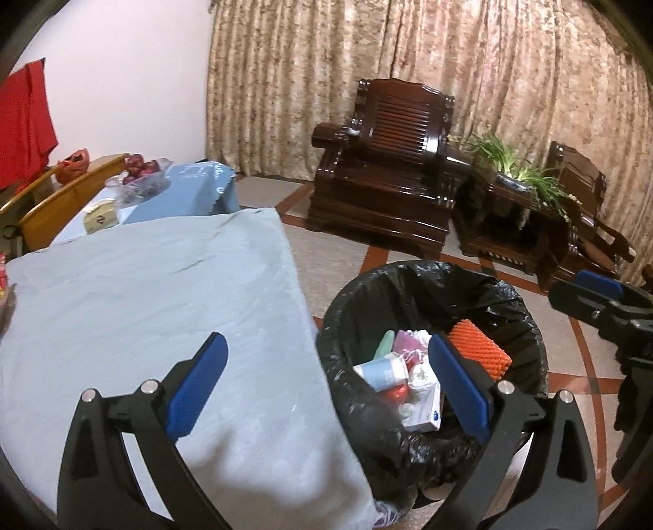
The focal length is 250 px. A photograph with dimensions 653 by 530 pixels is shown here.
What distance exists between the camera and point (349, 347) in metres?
0.34

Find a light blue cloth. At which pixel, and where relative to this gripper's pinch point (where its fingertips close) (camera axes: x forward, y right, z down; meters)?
(143, 293), offset (0.211, -0.315, 0.009)

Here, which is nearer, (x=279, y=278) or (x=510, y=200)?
(x=279, y=278)

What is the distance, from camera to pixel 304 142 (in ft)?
6.59

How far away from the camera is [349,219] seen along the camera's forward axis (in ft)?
4.48

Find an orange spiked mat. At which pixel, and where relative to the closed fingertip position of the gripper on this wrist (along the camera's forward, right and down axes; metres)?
(478, 347), offset (0.190, 0.227, 0.085)

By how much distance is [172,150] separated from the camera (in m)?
1.78

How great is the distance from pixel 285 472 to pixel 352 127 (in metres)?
1.84

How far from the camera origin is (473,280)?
1.283ft

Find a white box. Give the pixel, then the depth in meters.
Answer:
[425, 412], 0.319 meters

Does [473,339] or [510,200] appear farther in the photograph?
[510,200]

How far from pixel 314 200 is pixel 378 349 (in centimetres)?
112.1

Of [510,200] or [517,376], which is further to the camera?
[510,200]

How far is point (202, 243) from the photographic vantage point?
45.9 centimetres

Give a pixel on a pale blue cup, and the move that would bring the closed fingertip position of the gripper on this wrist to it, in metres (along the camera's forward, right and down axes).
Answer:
(380, 371), offset (0.201, 0.073, 0.112)

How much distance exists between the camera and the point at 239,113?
1937mm

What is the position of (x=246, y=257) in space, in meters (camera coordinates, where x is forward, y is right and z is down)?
(0.436, -0.148, -0.019)

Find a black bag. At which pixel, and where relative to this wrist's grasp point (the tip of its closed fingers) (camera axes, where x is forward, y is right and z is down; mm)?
(429, 273), offset (281, 174, -26)

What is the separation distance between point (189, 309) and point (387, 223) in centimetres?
114.0

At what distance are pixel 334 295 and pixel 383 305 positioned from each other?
0.69 m

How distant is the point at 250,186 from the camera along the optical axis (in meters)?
2.01

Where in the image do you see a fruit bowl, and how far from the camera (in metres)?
(143, 171), 0.618 metres

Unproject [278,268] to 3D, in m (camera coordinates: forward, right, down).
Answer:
(0.394, -0.079, 0.000)
